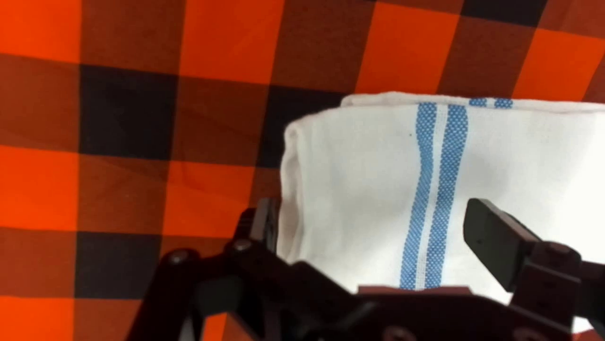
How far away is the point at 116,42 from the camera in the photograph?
0.478 feet

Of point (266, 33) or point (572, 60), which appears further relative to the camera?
point (572, 60)

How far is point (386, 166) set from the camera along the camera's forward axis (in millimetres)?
173

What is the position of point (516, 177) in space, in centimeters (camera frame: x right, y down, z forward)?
(11.5, 0.3, 18.7)

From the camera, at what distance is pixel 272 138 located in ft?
0.549

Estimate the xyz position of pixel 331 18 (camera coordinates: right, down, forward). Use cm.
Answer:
(1.2, -6.7, 15.2)

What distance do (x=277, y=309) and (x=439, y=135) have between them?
0.119 metres

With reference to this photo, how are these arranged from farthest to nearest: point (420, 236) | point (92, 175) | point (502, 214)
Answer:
1. point (420, 236)
2. point (92, 175)
3. point (502, 214)

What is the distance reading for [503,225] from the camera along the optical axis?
13.4 centimetres

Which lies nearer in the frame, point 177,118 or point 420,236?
point 177,118

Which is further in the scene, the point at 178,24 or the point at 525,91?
the point at 525,91

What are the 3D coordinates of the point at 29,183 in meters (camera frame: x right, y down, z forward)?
(-0.127, 0.005, 0.161)

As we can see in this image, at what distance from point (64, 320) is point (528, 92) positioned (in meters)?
0.271

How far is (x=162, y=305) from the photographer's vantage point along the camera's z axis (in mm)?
87

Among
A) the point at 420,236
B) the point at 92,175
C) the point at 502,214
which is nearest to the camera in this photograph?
the point at 502,214

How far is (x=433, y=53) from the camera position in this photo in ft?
0.533

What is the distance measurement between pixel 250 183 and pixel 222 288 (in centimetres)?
7.1

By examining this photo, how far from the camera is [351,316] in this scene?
0.078m

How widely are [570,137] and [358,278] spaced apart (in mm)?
134

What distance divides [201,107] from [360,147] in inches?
3.03

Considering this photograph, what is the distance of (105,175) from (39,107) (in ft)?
0.127

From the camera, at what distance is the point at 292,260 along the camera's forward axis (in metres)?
0.178

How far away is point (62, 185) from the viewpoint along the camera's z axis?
0.163 m
